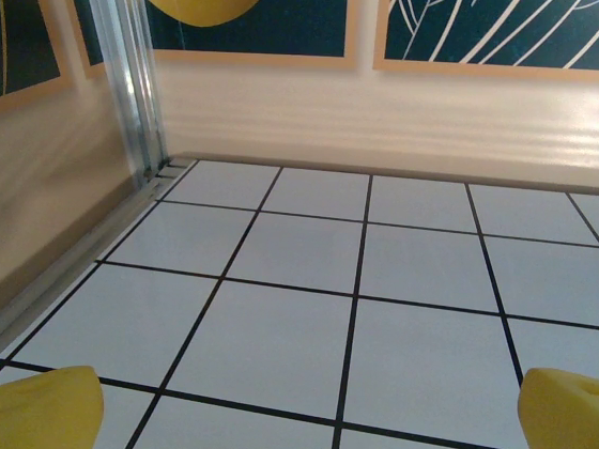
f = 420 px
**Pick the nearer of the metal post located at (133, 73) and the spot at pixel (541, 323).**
The spot at pixel (541, 323) is closest.

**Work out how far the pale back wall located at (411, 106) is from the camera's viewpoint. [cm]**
I'd estimate 45.5 cm.

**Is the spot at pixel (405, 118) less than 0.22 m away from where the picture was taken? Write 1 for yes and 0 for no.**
0

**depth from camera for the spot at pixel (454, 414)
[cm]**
22.0 cm, roughly.

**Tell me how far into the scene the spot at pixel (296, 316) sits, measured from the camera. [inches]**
Maybe 11.1 in.

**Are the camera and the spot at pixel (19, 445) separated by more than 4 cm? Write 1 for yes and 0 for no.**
1

